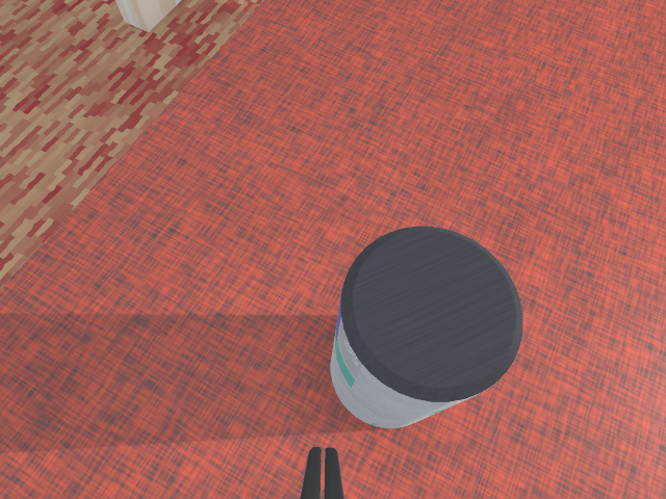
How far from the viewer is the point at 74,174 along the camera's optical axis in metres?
1.244

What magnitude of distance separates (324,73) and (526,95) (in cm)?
16.2

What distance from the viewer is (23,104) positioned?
1.337 metres

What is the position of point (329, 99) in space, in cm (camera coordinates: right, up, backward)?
(-0.3, 11.7, -36.1)

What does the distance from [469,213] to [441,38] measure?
0.170 metres

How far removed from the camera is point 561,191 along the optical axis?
33.3cm

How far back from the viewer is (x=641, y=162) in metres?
0.346

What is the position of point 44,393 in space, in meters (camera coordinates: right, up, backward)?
(-0.163, -0.081, -0.262)

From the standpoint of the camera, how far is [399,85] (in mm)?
370

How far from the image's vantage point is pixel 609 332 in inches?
11.39

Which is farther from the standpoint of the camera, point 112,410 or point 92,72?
point 92,72

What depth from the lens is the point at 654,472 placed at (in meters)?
0.256

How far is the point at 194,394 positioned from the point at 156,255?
9.3 centimetres

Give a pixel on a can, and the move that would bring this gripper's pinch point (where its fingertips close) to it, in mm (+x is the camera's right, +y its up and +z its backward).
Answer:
(423,325), offset (34, 28, -36)

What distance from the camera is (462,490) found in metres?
0.249

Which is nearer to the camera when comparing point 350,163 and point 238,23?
point 350,163

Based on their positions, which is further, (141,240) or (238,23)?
(238,23)

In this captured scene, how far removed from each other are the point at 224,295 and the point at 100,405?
0.298ft
